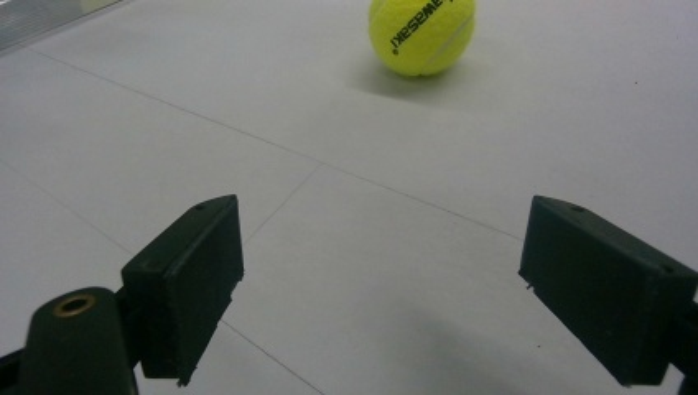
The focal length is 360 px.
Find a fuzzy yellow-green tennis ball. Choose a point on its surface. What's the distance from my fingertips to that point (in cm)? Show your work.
Where the fingertips would meet: at (376, 218), depth ≈ 11.2 cm
Fuzzy yellow-green tennis ball: at (420, 28), depth ≈ 20.4 cm
Forward = object depth - fingertip depth = 20.4 - 11.2 = 9.2 cm
Right of the fingertips ≈ 3.3 cm
Down from the fingertips ≈ -10.3 cm
Straight-line distance = √(forward² + right² + down²) = √(9.2² + 3.3² + (-10.3)²) = 14.2 cm
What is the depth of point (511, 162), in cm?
18.5
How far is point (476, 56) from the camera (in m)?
0.26
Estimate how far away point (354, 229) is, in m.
0.16
